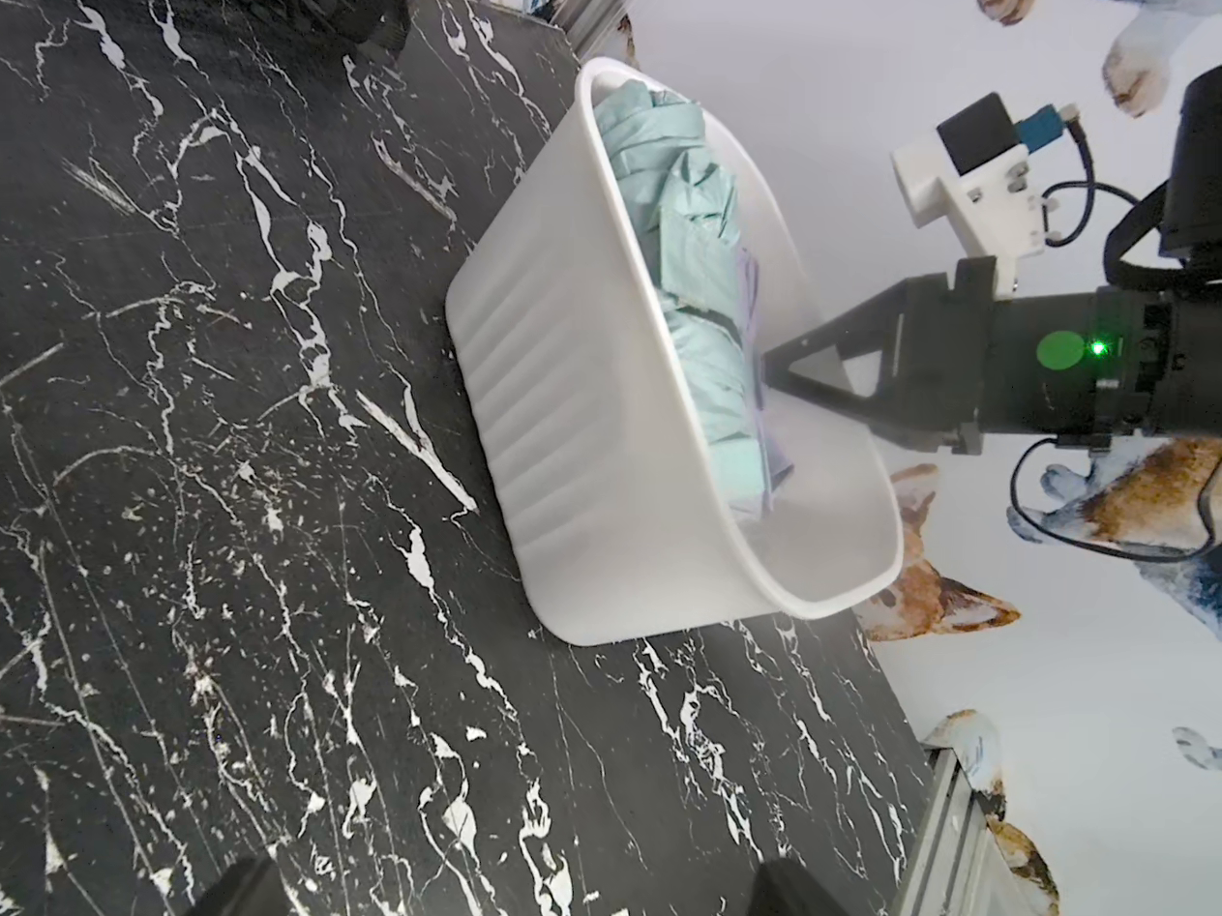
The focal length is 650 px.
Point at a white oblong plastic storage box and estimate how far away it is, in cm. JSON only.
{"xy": [636, 556], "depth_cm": 27.1}
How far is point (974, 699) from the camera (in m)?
0.576
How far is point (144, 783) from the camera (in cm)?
21.2
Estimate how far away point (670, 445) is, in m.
0.246
